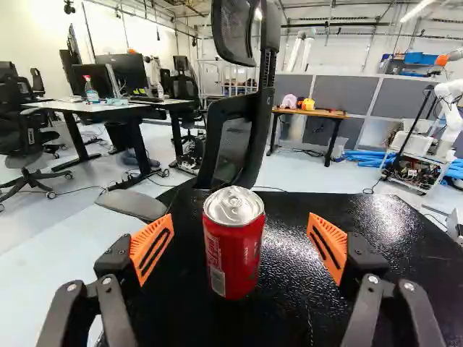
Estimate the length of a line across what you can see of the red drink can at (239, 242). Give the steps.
Physical span ≈ 4.9 cm
Edge pixels: (205, 242), (261, 242)
Span in the image = 261 − 205 = 56 px
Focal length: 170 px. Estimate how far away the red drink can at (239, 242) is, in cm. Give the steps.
Depth = focal length × physical span ÷ span in the image = 170 × 4.9 ÷ 56 = 14.9 cm
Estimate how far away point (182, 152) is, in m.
2.327
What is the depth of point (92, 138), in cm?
312.5
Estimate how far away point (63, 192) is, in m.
1.712
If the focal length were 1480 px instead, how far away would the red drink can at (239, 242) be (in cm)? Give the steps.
Depth = focal length × physical span ÷ span in the image = 1480 × 4.9 ÷ 56 = 129.5 cm
